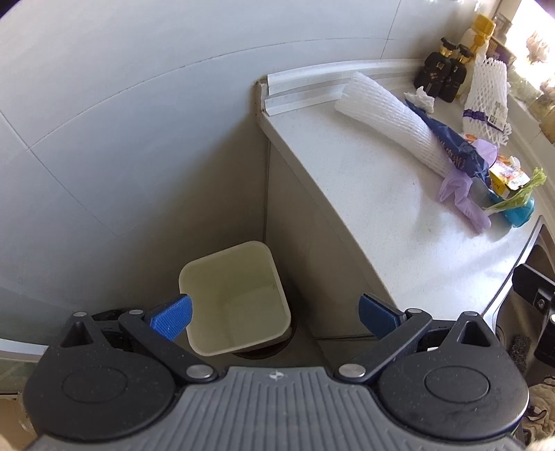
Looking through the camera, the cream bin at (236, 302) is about 77.1 cm away.
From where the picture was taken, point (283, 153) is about 34.9 cm away.
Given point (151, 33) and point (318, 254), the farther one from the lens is point (318, 254).
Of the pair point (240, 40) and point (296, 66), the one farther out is point (296, 66).
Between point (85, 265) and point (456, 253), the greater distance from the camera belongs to point (85, 265).
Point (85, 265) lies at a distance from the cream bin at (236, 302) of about 46.4 cm.
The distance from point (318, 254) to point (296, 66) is 31.6 cm.
